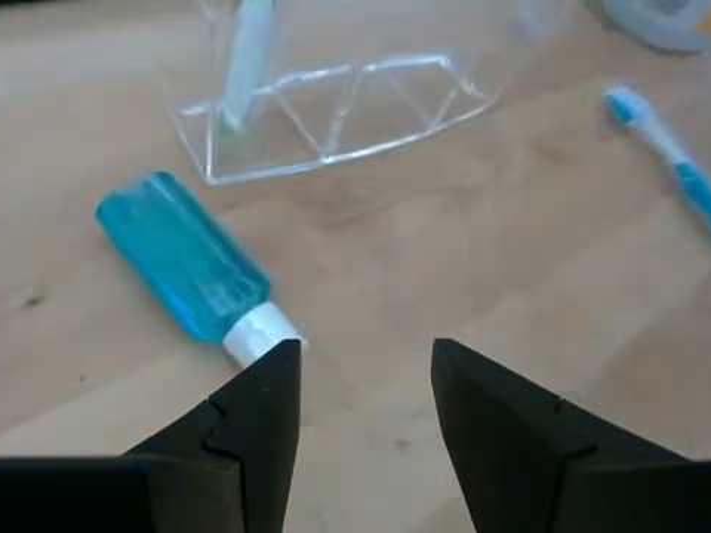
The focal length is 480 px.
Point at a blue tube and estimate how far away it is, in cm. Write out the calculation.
Position in the image: (185, 274)
Opposite edges: (146, 284), (216, 222)
Span in the image = √((216 - 146)² + (284 - 222)²) = 94 px
Real span ≈ 3.3 cm
Depth = focal length · real span / span in the image = 480 · 3.3 / 94 = 16.9 cm
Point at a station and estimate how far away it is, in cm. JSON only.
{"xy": [339, 110], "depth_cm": 25.0}
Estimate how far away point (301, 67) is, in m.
0.26
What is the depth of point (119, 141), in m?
0.21
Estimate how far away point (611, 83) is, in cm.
32.5
